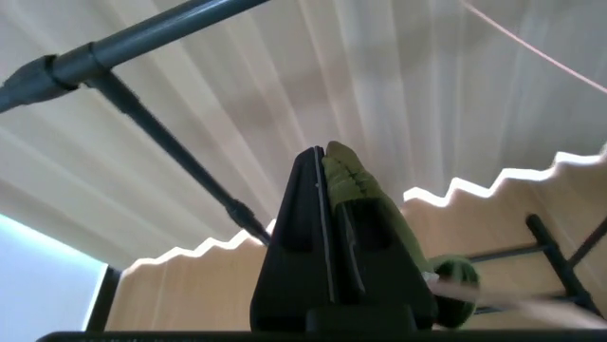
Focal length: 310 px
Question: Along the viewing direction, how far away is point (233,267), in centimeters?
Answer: 130 cm

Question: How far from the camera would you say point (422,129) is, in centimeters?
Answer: 86 cm

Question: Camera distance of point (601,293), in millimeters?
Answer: 859 mm

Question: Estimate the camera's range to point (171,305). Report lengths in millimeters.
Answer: 1297 mm

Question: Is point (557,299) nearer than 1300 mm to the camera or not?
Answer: yes

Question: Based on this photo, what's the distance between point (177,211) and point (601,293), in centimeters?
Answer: 132 cm

